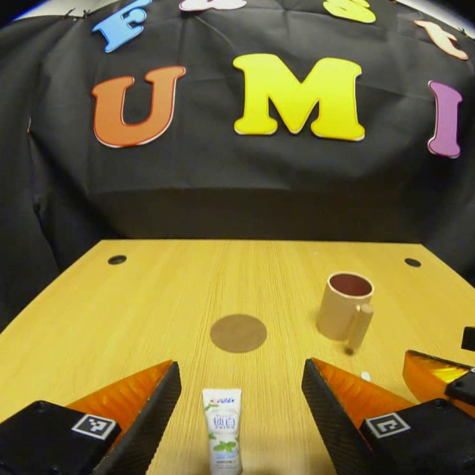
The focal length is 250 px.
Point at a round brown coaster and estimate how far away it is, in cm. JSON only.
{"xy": [238, 332], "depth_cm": 36.0}
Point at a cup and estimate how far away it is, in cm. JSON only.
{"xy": [346, 307], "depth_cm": 31.0}
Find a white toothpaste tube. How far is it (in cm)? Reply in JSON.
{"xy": [223, 436], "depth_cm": 19.0}
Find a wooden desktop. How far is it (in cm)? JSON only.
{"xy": [185, 290], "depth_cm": 45.8}
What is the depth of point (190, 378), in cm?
28.2
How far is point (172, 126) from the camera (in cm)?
55.8
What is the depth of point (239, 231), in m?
0.666
